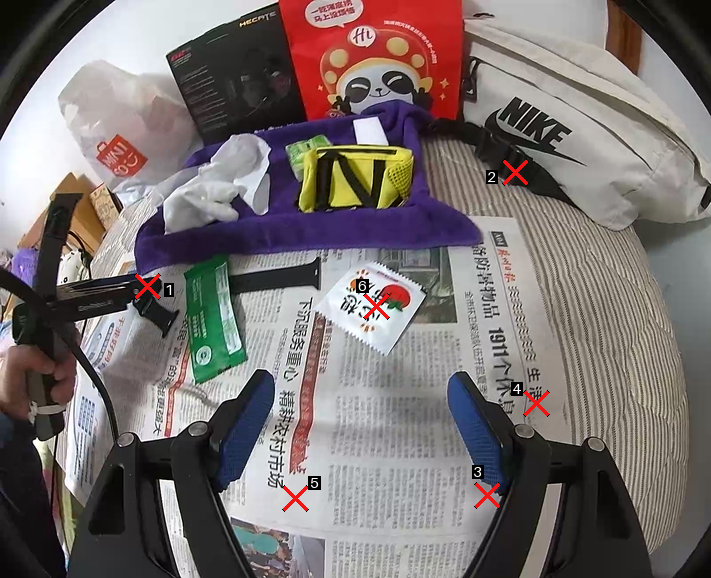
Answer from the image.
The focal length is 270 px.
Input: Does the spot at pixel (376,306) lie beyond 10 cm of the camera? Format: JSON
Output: {"answer": true}
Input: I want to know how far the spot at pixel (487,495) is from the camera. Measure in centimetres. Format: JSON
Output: {"answer_cm": 12.5}
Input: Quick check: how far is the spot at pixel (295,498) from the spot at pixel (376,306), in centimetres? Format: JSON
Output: {"answer_cm": 14.7}
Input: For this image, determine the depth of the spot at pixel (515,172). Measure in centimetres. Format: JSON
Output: {"answer_cm": 25.6}
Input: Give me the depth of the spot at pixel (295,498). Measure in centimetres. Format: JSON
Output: {"answer_cm": 13.7}
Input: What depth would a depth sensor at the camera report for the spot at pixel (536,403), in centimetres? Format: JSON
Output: {"answer_cm": 15.1}
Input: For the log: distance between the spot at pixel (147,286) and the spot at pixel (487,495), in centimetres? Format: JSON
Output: {"answer_cm": 33.3}
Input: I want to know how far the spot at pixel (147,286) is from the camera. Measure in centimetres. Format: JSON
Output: {"answer_cm": 21.0}
